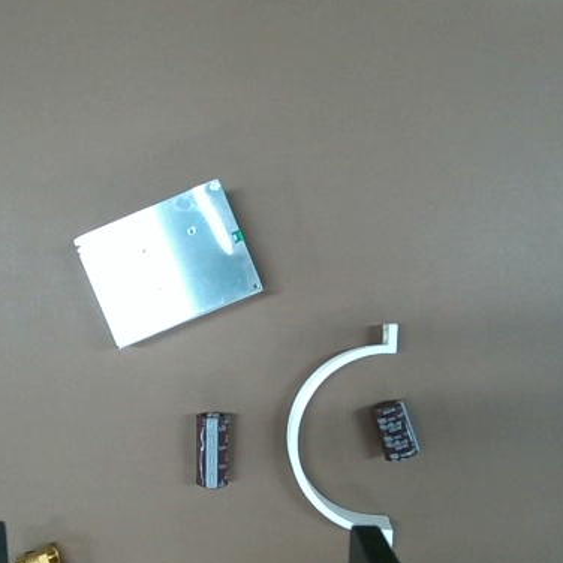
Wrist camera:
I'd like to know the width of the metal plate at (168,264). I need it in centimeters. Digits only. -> 13
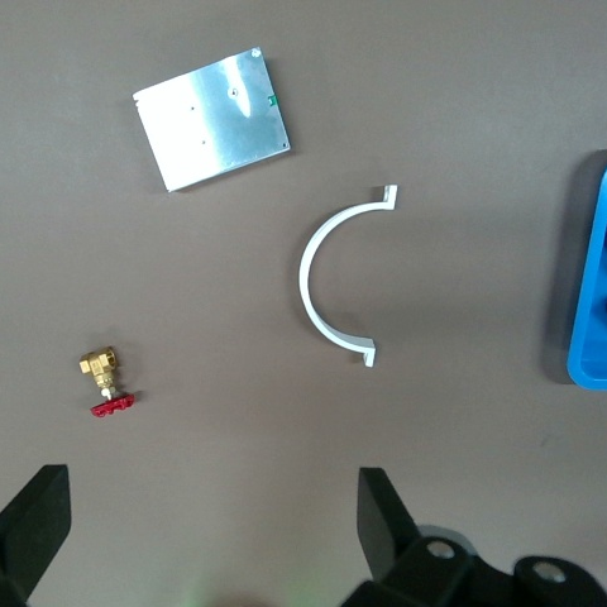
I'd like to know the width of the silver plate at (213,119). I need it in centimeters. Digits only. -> 13
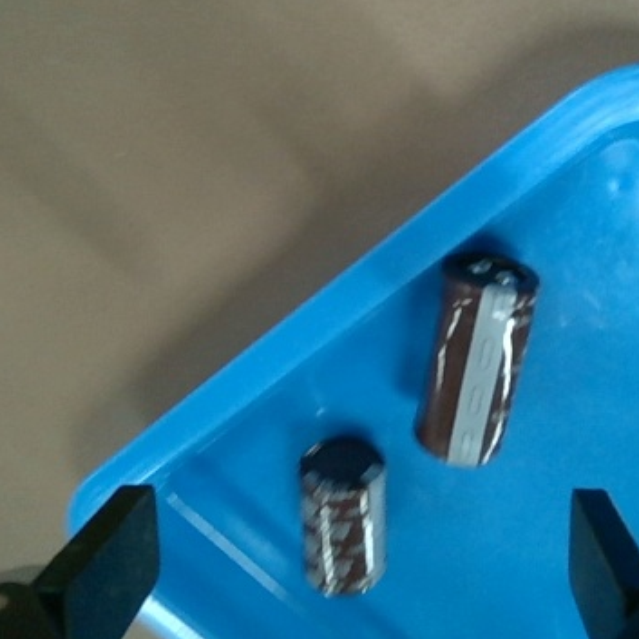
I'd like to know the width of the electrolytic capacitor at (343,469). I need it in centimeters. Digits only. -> 3
